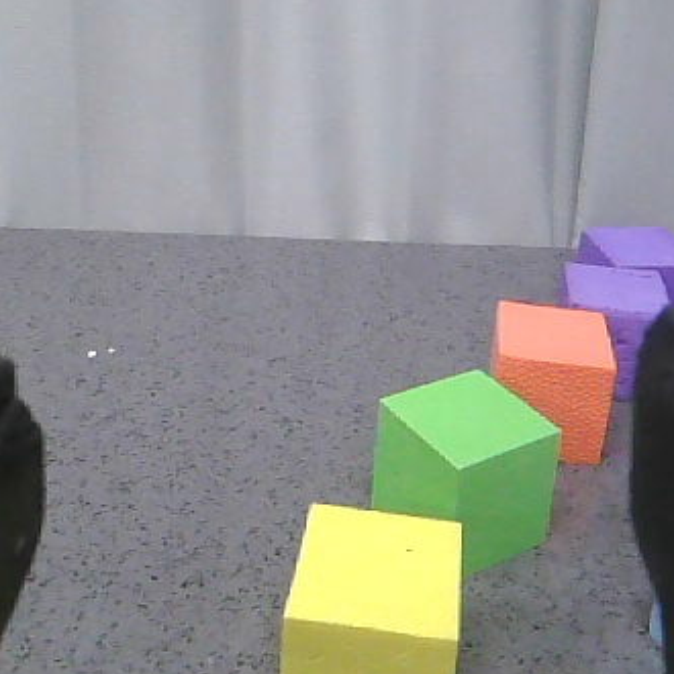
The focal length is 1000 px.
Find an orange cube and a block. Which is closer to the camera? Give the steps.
Orange cube: at (554, 360), depth ≈ 51.3 cm
Block: at (372, 607), depth ≈ 34.8 cm
Compare the depths: 34.8 < 51.3
Answer: block
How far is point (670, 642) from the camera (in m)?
0.100
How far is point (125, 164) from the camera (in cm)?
76.3
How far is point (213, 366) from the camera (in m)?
0.606
